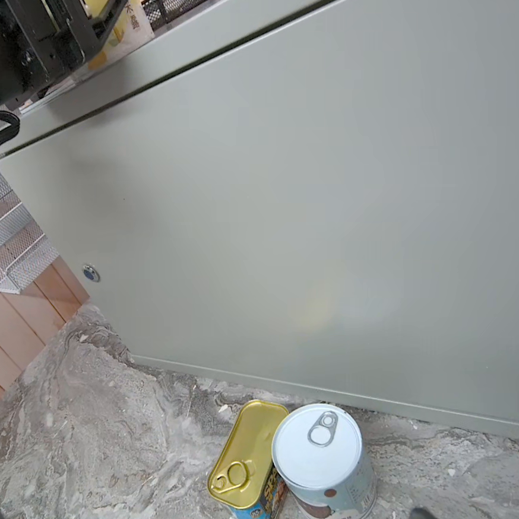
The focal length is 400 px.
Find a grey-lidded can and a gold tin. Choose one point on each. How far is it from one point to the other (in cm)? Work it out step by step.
Grey-lidded can: pixel (319, 454), depth ≈ 32.4 cm
Gold tin: pixel (244, 481), depth ≈ 34.9 cm
Gap across the image ≈ 6.7 cm
Depth gap = 34.9 − 32.4 = 2.5 cm
Straight-line distance = √(gap across the image² + depth gap²) = √(6.7² + 2.5²) = 7.2 cm
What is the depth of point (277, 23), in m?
0.21
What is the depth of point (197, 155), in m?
0.30
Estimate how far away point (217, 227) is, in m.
0.34
